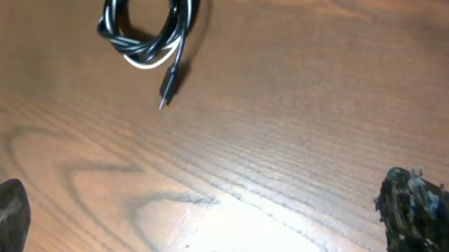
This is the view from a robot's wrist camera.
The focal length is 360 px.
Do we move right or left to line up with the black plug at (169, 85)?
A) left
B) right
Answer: A
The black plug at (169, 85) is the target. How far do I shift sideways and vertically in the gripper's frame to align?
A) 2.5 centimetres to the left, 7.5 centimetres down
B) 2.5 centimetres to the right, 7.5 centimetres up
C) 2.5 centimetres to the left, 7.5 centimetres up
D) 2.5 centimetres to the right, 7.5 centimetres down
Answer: A
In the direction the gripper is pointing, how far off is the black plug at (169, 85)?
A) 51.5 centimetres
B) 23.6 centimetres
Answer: B
